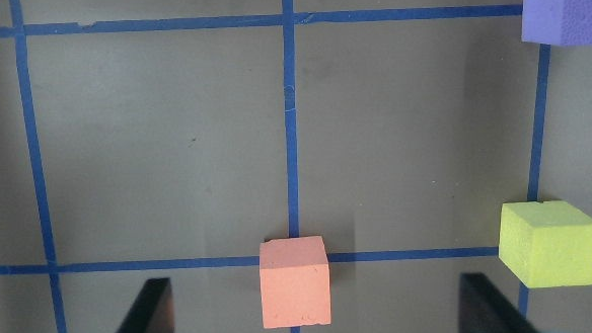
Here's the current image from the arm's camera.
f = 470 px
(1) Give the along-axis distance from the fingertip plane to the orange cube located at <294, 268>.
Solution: around 248 mm
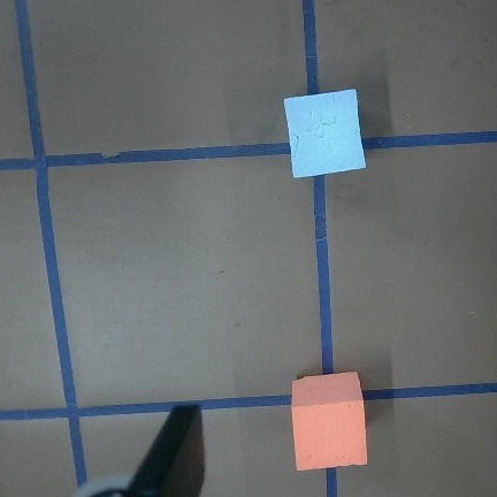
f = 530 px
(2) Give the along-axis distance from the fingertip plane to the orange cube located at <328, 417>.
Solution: around 282 mm
